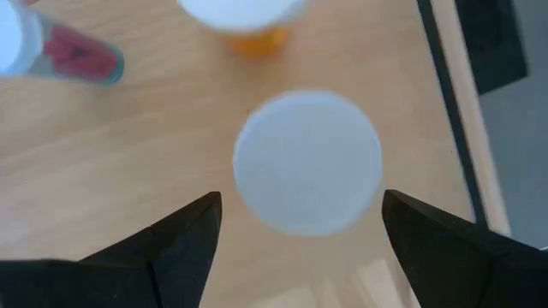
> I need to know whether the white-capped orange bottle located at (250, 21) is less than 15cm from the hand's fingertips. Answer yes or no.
Yes.
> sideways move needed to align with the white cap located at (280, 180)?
1.0cm left.
